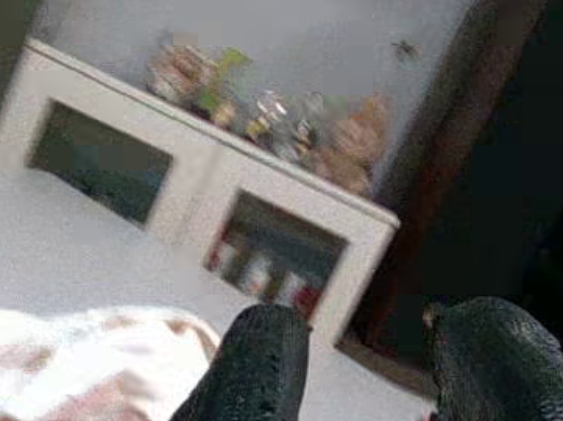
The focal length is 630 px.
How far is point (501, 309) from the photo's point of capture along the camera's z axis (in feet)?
0.279

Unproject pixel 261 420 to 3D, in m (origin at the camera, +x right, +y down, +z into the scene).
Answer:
(-0.002, 0.023, 0.067)

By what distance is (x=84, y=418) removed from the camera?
0.946 ft

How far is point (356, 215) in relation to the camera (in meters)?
1.235

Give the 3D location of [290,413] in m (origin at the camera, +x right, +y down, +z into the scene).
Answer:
(0.001, 0.024, 0.073)

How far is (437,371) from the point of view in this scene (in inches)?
3.90

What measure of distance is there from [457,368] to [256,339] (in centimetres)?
2.8

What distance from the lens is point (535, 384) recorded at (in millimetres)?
67

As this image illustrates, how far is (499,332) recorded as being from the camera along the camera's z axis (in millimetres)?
79

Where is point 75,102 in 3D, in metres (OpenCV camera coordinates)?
(-0.371, -0.194, 1.187)

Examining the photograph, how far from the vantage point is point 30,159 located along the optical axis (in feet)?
3.949

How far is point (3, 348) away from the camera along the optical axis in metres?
0.322

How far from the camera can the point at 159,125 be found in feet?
3.926
